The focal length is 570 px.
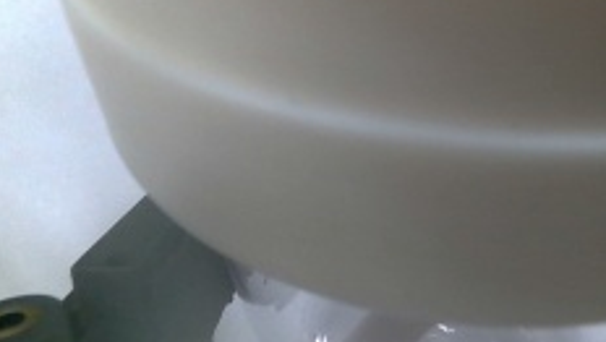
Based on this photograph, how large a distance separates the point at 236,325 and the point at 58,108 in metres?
0.112

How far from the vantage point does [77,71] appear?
0.224m

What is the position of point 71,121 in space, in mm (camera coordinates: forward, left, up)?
(203, 76, 17)

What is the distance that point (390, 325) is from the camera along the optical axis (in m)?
0.132

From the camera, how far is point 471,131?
0.038m

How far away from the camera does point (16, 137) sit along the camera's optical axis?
20.0 cm

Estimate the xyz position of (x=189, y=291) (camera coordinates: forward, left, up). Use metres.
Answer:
(0.077, 0.014, -0.015)

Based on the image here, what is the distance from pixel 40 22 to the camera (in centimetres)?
25.3

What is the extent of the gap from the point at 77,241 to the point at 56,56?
9.9 cm

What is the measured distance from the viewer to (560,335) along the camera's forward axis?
0.409ft

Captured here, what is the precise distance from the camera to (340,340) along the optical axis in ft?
0.433

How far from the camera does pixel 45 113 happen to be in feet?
0.681

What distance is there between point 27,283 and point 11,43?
0.125 meters

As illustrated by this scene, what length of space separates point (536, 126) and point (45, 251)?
153 mm

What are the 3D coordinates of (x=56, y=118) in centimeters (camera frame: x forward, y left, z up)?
(20.5, 8.1, 1.8)

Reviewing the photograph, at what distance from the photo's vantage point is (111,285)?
68mm
